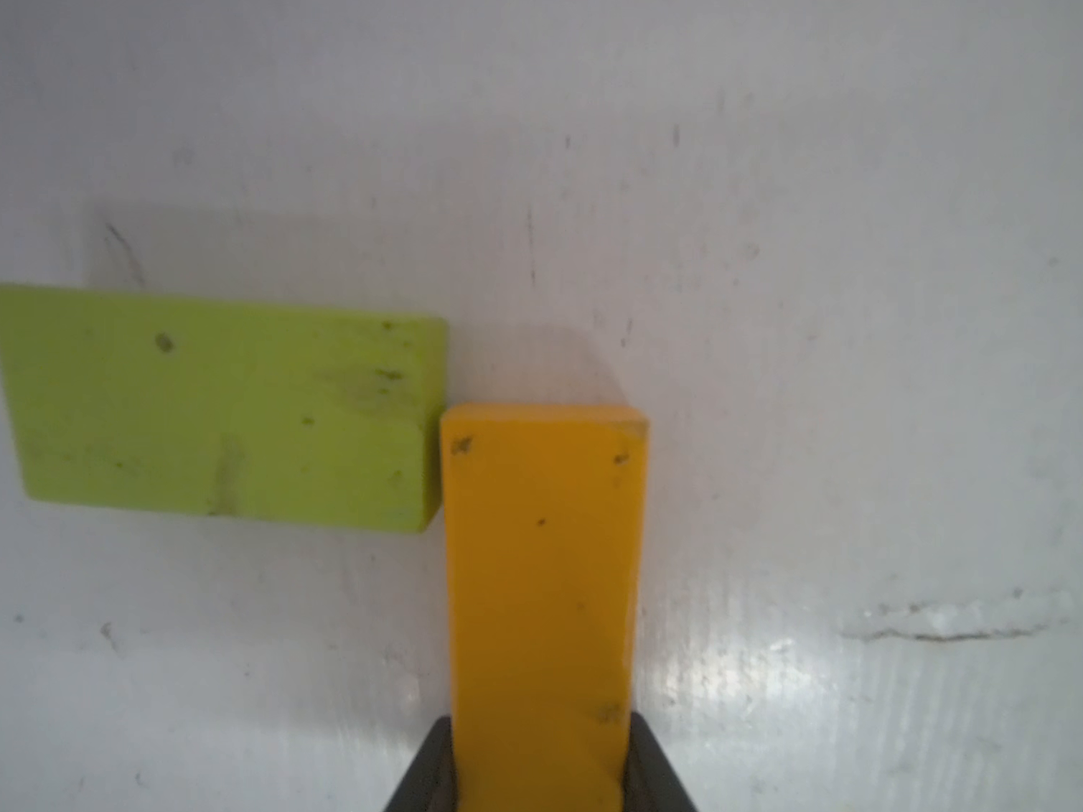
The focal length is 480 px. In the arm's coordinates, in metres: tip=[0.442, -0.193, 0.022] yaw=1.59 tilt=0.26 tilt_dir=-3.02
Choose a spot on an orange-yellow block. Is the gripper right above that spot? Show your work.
Orange-yellow block: at (544, 592)
Spot straight below the gripper: (511, 726)
Gap right in the picture: about 0.006 m
Gap up in the picture: about 0.035 m
Picture right, in the arm's axes = (cos(yaw), sin(yaw)) = (cos(1.59), sin(1.59)) = (-0.019, 1.000)
Picture up, in the arm's axes = (-sin(yaw), cos(yaw)) = (-1.000, -0.019)
Move = gap right * picture right + gap up * picture up = 0.006 * (-0.019, 1.000) + 0.035 * (-1.000, -0.019) = (-0.035, 0.005) m
Goal = tip + move = (0.442, -0.193) + (-0.035, 0.005) = (0.407, -0.188) m
Distance to move = sqrt((-0.035)^2 + 0.005^2) = 0.035 m
Lined up (within 0.02 m)? 0.035 >= 0.02, so no
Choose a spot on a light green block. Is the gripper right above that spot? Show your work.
Light green block: at (217, 406)
Spot straight below the gripper: (511, 726)
Gap right in the picture: about -0.041 m
Gap up in the picture: about 0.061 m
Picture right, in the arm's axes = (cos(yaw), sin(yaw)) = (cos(1.59), sin(1.59)) = (-0.019, 1.000)
Picture up, in the arm's axes = (-sin(yaw), cos(yaw)) = (-1.000, -0.019)
Move = gap right * picture right + gap up * picture up = -0.041 * (-0.019, 1.000) + 0.061 * (-1.000, -0.019) = (-0.060, -0.042) m
Goal = tip + move = (0.442, -0.193) + (-0.060, -0.042) = (0.382, -0.235) m
Distance to move = sqrt((-0.060)^2 + (-0.042)^2) = 0.073 m
Lined up (within 0.02 m)? 0.073 >= 0.02, so no
